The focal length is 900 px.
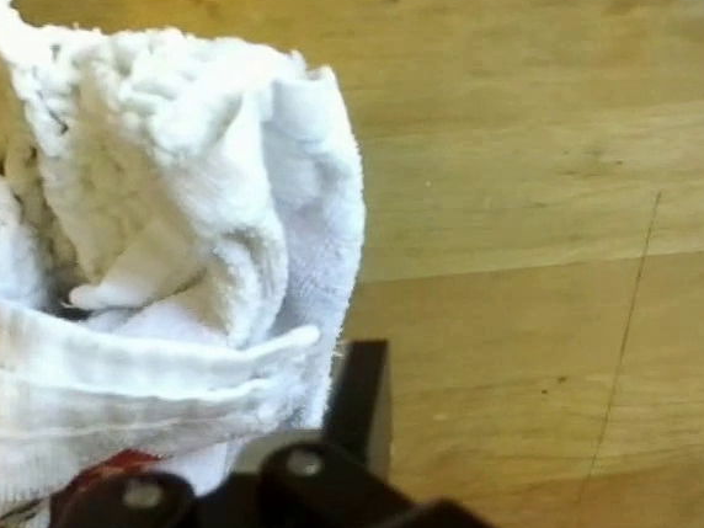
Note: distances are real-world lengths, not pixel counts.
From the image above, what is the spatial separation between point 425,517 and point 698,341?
0.24 metres

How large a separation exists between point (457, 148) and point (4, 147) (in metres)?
0.13

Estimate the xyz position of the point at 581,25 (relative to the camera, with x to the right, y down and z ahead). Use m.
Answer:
(0.070, -0.073, 0.268)

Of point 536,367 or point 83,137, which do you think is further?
point 536,367

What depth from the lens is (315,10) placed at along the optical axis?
0.27m

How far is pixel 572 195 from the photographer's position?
0.941 feet

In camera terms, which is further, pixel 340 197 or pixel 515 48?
pixel 515 48

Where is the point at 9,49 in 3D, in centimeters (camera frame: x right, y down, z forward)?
(-8.3, -5.2, 23.3)

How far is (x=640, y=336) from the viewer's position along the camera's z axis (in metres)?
0.30

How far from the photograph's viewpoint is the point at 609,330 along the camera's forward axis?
30.3 cm

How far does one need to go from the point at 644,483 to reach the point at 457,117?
0.15m

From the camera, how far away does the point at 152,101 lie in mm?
219

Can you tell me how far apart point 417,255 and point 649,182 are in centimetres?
7.9

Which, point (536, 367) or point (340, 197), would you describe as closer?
point (340, 197)

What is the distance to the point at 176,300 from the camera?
0.779 ft

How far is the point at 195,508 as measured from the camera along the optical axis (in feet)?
0.37

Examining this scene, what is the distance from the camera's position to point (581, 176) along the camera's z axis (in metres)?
0.28

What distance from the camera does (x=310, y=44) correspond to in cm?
27.2

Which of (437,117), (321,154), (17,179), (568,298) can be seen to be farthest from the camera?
(568,298)

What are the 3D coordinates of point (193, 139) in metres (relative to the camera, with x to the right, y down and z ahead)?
(-0.036, -0.029, 0.216)

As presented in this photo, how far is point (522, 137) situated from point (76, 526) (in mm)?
205

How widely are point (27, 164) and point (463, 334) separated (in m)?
0.14

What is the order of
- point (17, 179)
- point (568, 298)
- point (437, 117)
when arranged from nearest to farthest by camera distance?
point (17, 179), point (437, 117), point (568, 298)
